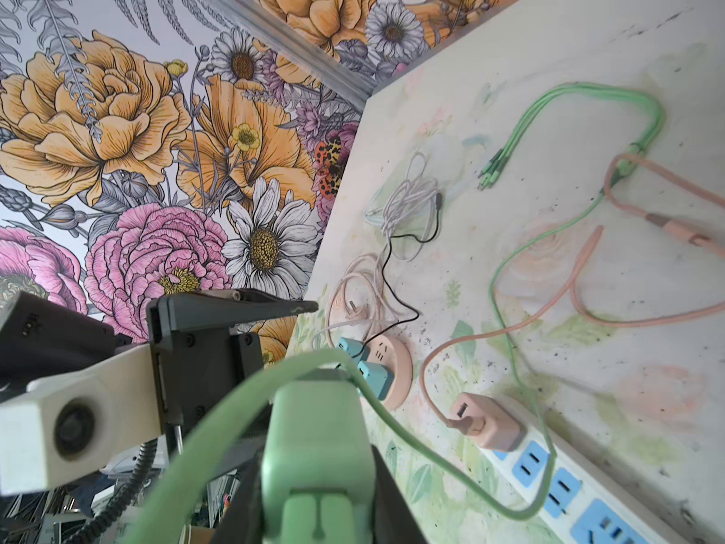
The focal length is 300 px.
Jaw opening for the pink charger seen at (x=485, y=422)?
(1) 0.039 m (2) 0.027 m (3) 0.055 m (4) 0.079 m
1
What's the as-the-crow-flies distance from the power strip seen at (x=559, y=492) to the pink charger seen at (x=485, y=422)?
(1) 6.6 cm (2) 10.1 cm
1
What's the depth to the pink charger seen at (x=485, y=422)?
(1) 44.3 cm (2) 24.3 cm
2
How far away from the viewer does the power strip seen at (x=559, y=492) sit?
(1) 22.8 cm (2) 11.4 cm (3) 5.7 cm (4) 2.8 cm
1
